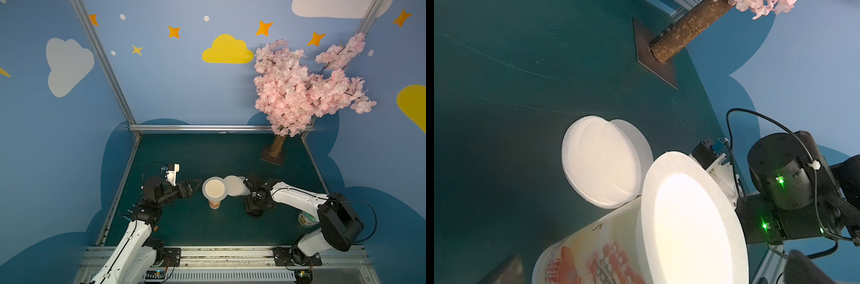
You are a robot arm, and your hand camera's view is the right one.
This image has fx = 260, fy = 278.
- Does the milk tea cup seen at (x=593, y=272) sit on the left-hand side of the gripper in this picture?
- Yes
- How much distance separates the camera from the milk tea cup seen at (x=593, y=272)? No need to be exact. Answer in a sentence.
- The milk tea cup seen at (x=593, y=272) is at a depth of 0.18 m.
